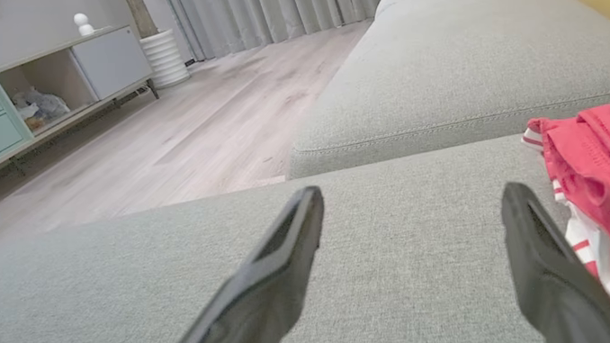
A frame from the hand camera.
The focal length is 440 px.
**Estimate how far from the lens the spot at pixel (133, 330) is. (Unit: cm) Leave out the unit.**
30.9

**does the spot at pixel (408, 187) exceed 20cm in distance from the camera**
Yep.

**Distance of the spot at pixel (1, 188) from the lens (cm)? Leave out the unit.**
238.0

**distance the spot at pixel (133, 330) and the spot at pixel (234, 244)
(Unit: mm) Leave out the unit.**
86

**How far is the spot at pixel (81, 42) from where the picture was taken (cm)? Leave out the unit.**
267.2

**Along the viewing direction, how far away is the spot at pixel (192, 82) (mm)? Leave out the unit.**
3362

